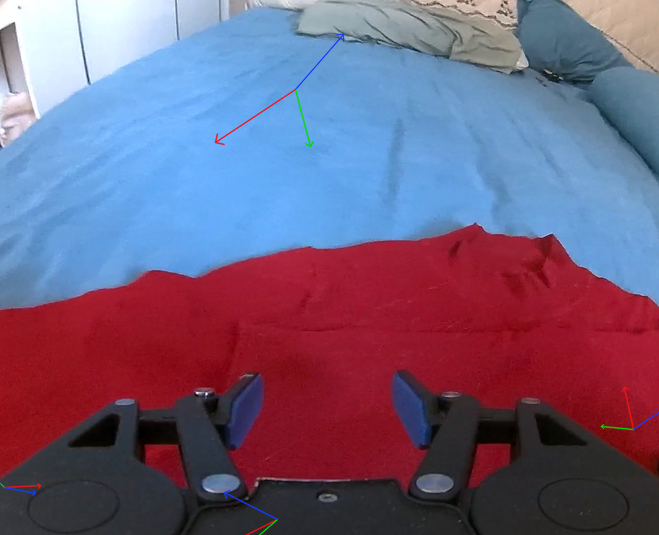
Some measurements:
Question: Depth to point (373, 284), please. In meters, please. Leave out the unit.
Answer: 0.236

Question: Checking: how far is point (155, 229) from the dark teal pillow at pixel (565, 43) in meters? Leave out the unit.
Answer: 1.307

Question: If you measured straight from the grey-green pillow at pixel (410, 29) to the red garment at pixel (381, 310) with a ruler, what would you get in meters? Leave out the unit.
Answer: 0.902

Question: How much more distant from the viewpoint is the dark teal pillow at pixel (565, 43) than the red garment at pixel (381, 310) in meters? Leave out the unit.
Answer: 0.611

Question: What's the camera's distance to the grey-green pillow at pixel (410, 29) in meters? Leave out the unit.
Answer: 0.795

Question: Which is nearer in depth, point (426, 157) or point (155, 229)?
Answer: point (155, 229)

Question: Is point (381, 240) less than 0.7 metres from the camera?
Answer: yes

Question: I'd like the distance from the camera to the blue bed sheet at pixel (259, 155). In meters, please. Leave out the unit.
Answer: 0.346

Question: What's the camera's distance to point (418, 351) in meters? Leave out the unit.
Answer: 0.202

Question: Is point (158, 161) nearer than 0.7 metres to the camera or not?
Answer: yes

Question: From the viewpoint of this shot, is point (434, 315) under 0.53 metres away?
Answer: yes

